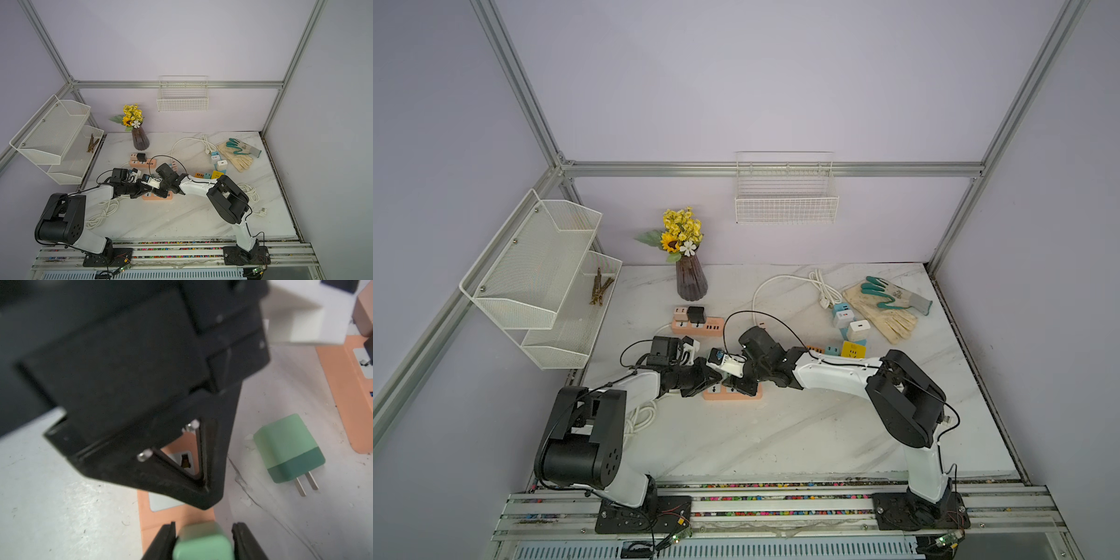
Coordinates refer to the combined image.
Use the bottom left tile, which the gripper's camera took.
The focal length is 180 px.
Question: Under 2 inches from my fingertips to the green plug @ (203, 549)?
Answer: Yes

